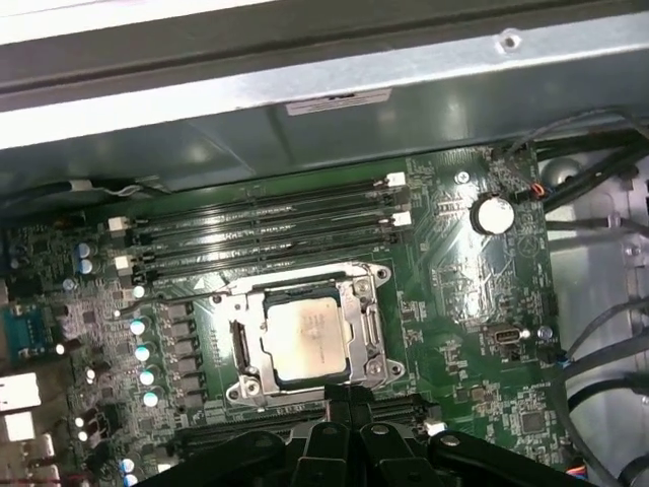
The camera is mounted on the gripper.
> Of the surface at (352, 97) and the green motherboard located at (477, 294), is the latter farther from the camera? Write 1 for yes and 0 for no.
1
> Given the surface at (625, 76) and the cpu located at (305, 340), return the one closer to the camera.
the surface at (625, 76)
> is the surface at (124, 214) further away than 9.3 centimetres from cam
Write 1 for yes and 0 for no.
1
